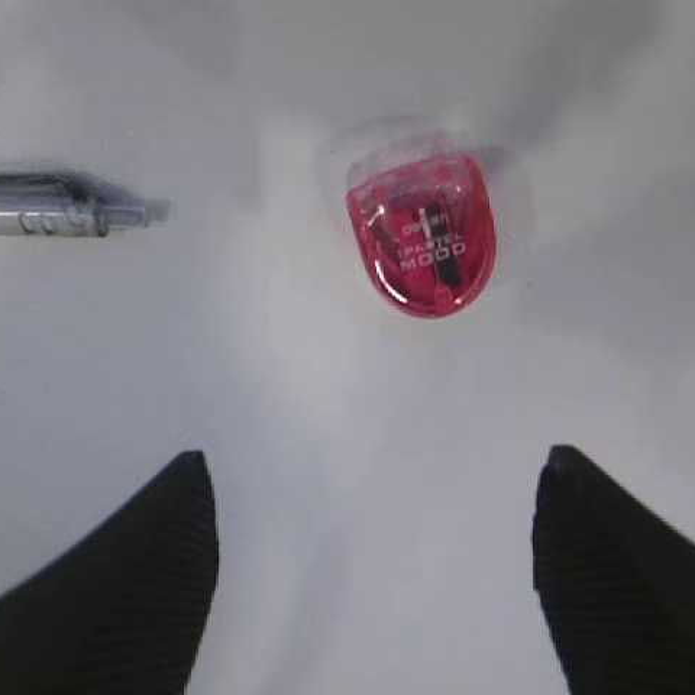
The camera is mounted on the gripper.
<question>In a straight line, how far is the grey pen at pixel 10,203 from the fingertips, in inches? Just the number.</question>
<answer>4.9</answer>
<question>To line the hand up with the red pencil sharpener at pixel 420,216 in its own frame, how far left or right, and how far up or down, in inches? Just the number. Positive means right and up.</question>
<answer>[0.6, 0.9]</answer>
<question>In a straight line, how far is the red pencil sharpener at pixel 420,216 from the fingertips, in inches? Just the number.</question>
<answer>3.2</answer>
